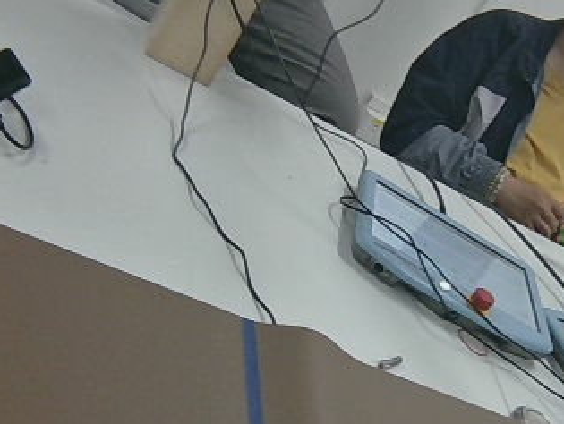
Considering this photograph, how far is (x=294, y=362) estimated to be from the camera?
59.6 cm

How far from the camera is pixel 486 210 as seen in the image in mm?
1393

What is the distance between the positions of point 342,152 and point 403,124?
47.1 centimetres

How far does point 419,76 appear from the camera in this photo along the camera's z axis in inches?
66.84

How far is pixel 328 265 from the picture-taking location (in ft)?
3.152

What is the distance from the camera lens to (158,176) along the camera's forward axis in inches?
36.12

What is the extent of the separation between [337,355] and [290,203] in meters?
0.424

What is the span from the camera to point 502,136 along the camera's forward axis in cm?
168.5

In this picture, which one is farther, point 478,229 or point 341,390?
point 478,229

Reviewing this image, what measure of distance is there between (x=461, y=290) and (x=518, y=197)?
595 mm

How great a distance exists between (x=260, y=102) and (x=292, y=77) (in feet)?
0.501

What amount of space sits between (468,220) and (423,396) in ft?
2.212

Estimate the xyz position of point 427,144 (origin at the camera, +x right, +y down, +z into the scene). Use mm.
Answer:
(285, -134, 1627)

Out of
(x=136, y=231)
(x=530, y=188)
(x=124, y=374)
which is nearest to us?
(x=124, y=374)

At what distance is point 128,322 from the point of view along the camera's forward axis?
1.765 feet

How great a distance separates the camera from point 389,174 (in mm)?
1281

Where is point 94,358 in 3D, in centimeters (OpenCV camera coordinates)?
(-10.9, 8.6, 49.8)

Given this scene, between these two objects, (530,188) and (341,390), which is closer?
(341,390)

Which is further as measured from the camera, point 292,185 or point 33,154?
point 292,185

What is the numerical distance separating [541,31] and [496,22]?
98 millimetres

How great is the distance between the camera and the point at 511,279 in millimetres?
1139

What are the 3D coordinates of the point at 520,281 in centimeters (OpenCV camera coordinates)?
(33.9, 9.9, 115.5)

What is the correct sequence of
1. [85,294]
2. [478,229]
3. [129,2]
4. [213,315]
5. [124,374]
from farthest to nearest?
[129,2]
[478,229]
[213,315]
[85,294]
[124,374]
